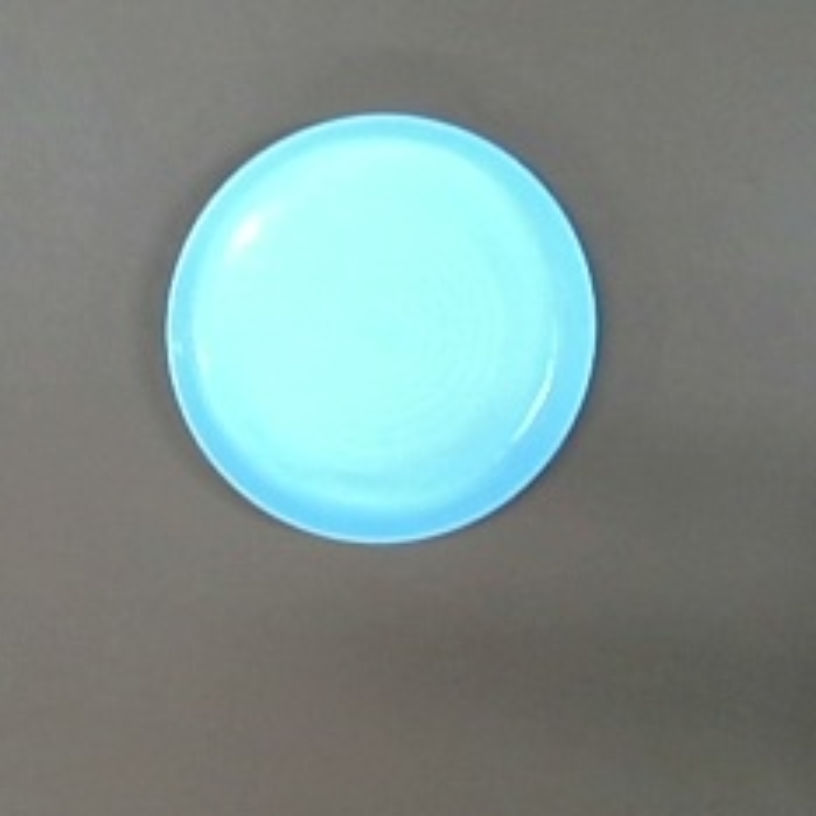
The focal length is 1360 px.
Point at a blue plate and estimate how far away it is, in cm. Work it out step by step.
Position in the image: (383, 323)
Edges: (166, 329), (597, 329)
Size in the image = 597 − 166 = 431 px
True size ≈ 18.7 cm
Distance = focal length × true size ÷ size in the image = 1360 × 18.7 ÷ 431 = 59.0 cm
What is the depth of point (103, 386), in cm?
61.8
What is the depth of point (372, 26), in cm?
59.0
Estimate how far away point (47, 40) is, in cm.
59.8
